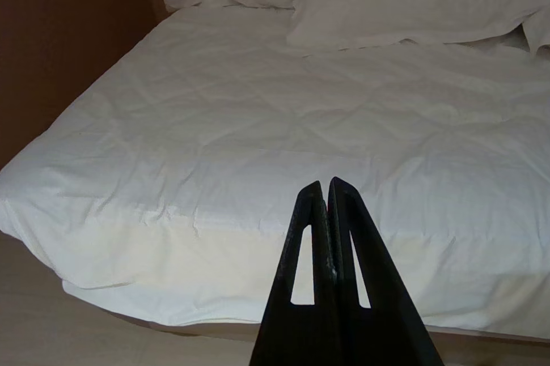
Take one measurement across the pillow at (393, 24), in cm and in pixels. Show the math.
Actual span ≈ 58.2 cm
Edge pixels: (291, 24), (518, 24)
Apparent span = 518 - 291 = 227 px
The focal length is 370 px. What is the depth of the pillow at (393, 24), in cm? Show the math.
Depth = focal length * actual span / apparent span = 370 * 58.2 / 227 = 94.9 cm
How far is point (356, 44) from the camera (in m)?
0.968
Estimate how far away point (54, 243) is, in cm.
66.3
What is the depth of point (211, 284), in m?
0.658
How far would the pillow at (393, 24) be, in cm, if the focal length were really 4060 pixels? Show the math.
Depth = focal length * actual span / apparent span = 4060 * 58.2 / 227 = 1040.9 cm
